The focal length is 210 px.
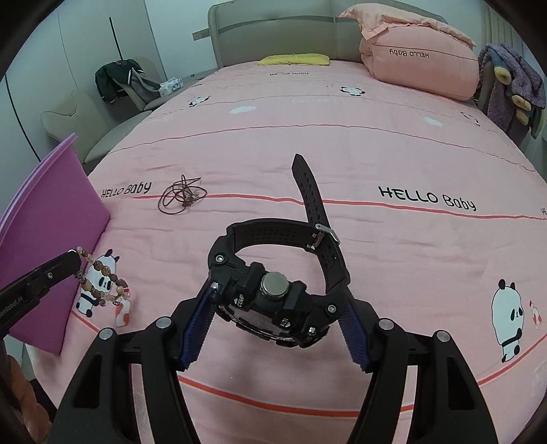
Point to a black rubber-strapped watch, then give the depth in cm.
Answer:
(274,283), 8.0 cm

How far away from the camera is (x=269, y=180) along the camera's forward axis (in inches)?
12.27

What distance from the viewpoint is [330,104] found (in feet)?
1.629

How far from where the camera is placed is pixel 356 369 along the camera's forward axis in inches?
5.63

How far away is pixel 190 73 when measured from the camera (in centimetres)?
144.5

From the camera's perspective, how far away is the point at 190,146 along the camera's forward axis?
0.426 m

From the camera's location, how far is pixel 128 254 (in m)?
0.255

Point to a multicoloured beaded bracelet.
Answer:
[103, 280]

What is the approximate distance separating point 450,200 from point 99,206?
609 millimetres

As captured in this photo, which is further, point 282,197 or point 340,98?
point 340,98

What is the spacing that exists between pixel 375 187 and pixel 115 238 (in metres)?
0.422

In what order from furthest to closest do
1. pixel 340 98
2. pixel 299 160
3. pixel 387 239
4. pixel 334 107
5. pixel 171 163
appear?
1. pixel 340 98
2. pixel 334 107
3. pixel 171 163
4. pixel 387 239
5. pixel 299 160

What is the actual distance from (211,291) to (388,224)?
227 millimetres

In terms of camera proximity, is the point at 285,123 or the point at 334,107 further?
the point at 334,107

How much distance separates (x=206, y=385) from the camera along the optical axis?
0.148 m

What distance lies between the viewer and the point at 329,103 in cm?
50.0

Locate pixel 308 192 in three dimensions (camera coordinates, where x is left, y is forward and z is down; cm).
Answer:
(-2.1, 13.3, -2.6)

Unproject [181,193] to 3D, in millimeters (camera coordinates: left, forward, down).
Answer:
(153, 317, -65)

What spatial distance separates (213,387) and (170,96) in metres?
1.454
